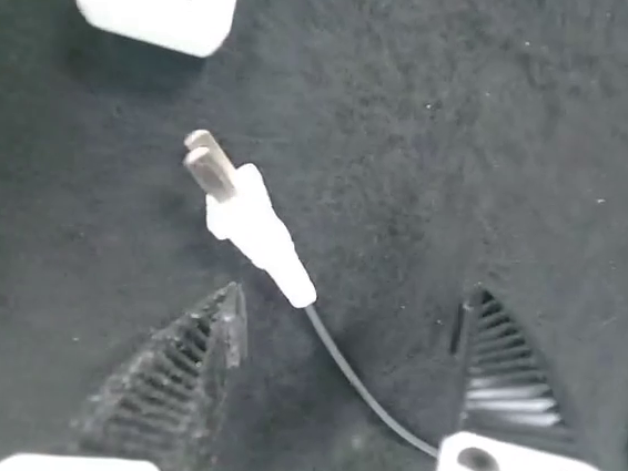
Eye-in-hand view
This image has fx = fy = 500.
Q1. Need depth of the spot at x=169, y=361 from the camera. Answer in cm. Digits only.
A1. 9.7

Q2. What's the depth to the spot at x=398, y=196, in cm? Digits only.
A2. 14.7

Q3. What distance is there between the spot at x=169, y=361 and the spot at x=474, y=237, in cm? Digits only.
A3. 10.3

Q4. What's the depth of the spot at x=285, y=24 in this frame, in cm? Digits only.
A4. 12.4

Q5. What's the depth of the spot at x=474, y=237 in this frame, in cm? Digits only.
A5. 15.9

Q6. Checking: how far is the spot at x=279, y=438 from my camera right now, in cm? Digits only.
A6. 15.6

